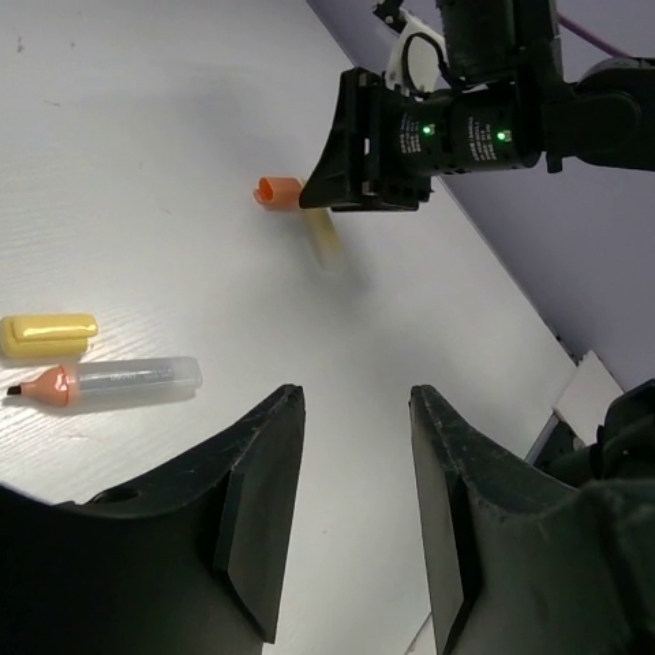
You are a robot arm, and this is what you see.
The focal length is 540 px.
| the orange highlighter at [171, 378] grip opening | 20 millimeters |
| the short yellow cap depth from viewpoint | 282 millimeters |
